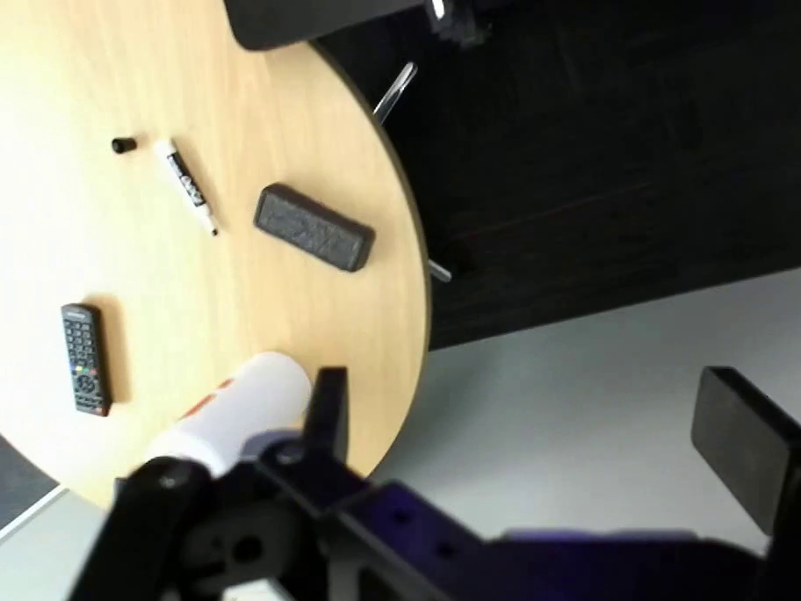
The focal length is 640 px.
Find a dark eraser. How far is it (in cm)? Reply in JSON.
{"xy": [293, 218], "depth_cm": 67.9}
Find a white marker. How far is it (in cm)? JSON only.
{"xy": [165, 148], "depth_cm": 71.7}
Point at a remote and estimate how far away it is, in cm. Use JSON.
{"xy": [79, 314], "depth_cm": 81.8}
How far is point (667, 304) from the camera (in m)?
1.27
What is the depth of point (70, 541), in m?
1.12
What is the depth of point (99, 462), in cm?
91.6
